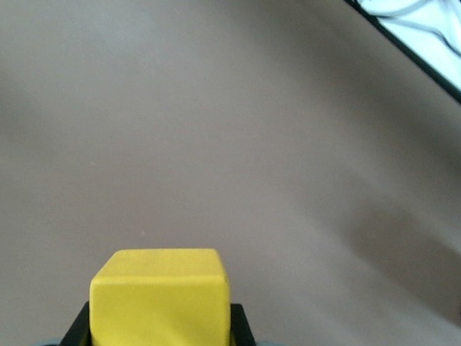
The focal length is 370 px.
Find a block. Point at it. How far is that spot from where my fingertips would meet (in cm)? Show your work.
Where the fingertips would meet: pixel (166, 323), depth ≈ 16.4 cm
Block: pixel (160, 301), depth ≈ 13.5 cm
Forward = object depth - fingertip depth = 13.5 - 16.4 = -2.9 cm
Right of the fingertips ≈ 0.0 cm
Down from the fingertips ≈ -1.9 cm
Total distance = √(forward² + right² + down²) = √((-2.9)² + 0.0² + (-1.9)²) = 3.5 cm
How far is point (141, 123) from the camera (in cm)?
55.6
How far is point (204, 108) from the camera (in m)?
0.550
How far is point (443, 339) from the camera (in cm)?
57.9
